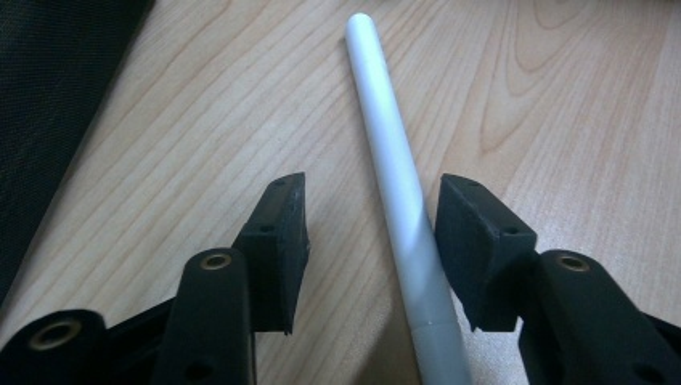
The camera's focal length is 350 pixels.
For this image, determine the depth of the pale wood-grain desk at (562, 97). The distance from the camera to the pale wood-grain desk at (562, 97) is 5.4 inches.
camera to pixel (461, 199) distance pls From where the picture was taken, pixel (461, 199) is about 3.1 inches away.
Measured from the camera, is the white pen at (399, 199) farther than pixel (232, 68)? Nope.
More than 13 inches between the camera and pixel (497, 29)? Nope.
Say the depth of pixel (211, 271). Pixel (211, 271) appears at a camera distance of 2.5 inches.
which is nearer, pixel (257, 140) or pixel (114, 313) Weighing pixel (257, 140) against pixel (114, 313) for camera distance, the nearer is pixel (114, 313).
